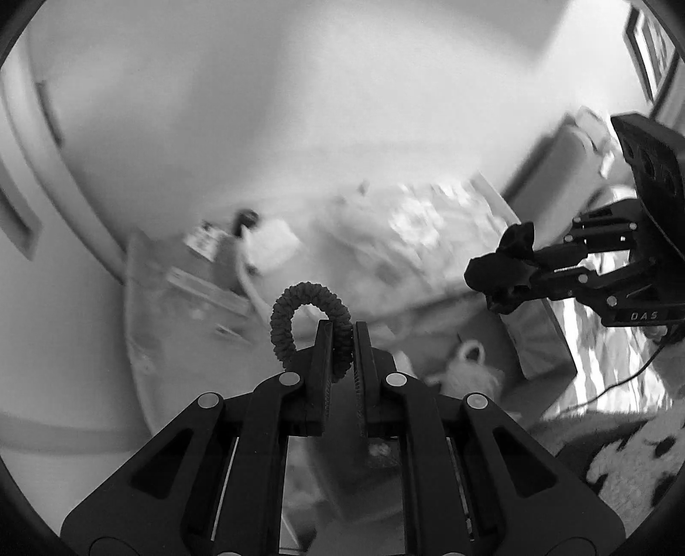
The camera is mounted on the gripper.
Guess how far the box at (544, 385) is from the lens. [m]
approx. 0.273 meters
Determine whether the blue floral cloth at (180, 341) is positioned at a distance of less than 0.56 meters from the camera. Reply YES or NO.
YES
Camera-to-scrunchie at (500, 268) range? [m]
approx. 0.113 meters
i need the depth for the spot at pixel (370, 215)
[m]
approx. 0.436 meters
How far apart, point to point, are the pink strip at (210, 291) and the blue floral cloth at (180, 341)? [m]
approx. 0.081 meters
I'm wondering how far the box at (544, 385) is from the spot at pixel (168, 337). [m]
approx. 0.521 meters
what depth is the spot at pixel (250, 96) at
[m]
approx. 0.221 meters
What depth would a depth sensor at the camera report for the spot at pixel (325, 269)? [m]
approx. 0.375 meters
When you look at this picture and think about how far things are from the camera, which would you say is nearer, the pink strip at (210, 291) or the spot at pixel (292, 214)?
the pink strip at (210, 291)
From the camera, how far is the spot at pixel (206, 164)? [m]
approx. 0.277 meters
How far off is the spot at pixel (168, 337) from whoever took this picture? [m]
approx. 0.277 meters
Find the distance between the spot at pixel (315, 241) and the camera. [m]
approx. 0.395 meters
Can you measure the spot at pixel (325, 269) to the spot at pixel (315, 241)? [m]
approx. 0.051 meters
